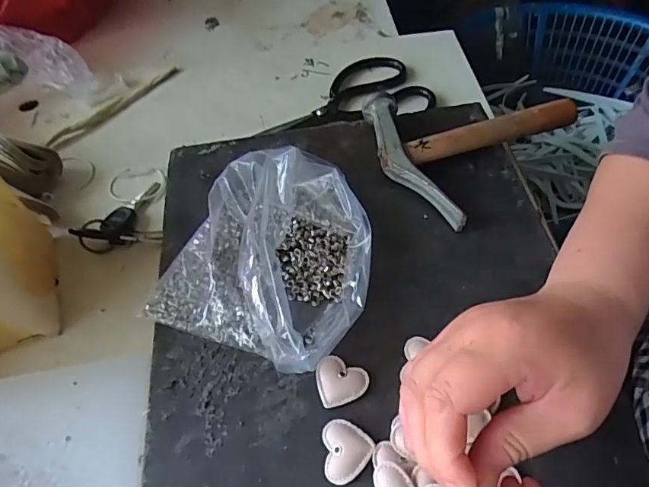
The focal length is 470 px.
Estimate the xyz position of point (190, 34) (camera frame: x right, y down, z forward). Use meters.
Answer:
(-0.178, -0.281, 0.644)

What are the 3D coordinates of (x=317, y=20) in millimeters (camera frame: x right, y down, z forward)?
(-8, -301, 631)

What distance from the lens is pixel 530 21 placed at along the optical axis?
782 mm

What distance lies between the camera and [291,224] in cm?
36.5

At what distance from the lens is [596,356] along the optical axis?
196 millimetres

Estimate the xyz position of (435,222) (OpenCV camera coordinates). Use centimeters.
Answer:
(8.9, -1.7, 36.4)

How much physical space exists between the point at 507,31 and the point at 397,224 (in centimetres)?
60.7

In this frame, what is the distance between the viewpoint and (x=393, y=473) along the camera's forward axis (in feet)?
0.846

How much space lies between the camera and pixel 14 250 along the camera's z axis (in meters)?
0.351

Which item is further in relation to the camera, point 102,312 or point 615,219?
point 102,312

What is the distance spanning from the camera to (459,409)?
0.187 m

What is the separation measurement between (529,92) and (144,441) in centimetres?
81.9

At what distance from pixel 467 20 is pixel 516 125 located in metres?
0.435

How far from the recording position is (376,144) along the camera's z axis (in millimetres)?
412

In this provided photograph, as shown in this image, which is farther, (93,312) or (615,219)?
(93,312)

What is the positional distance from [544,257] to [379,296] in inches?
5.06

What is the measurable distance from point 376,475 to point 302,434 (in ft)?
0.172

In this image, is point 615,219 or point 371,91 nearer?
point 615,219

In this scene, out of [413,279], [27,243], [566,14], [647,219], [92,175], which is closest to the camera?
[647,219]

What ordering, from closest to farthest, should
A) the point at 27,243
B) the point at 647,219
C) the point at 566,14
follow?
the point at 647,219
the point at 27,243
the point at 566,14

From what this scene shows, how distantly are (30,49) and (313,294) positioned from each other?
16.57 inches

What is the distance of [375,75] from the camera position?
0.502m

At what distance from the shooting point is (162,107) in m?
0.513
